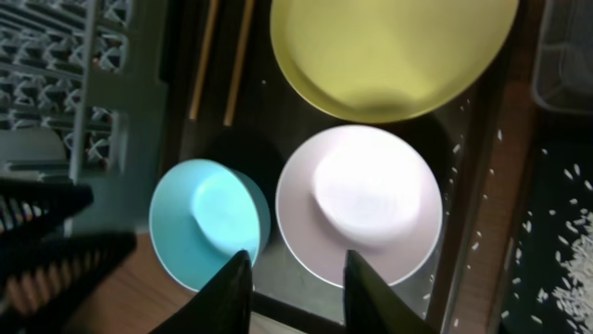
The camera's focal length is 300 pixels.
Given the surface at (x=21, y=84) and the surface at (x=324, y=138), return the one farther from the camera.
The surface at (x=21, y=84).

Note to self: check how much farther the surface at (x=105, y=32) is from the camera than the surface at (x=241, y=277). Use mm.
176 mm.

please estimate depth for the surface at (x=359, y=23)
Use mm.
255 mm.

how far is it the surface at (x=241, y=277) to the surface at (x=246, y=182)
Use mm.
190 mm.

